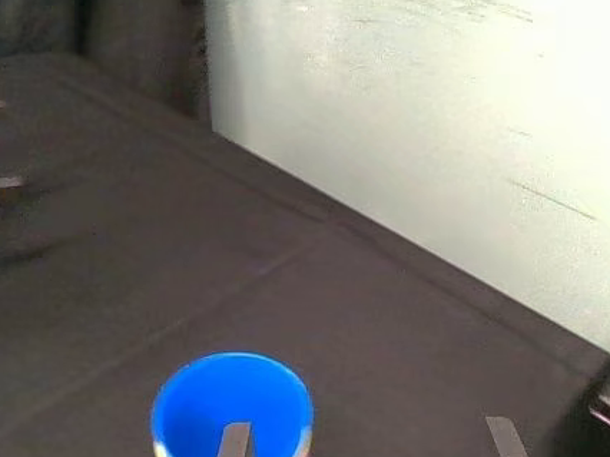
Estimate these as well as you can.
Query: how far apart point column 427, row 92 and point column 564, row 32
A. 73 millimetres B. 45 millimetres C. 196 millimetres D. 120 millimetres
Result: C
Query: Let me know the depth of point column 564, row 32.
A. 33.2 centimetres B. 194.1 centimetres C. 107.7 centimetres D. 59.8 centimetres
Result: D
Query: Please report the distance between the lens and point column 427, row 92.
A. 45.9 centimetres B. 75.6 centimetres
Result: B
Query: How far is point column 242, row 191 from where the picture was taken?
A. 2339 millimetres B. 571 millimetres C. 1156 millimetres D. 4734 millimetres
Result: B
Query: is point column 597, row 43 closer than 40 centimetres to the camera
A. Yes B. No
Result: B
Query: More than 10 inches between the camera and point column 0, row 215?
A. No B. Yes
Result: B
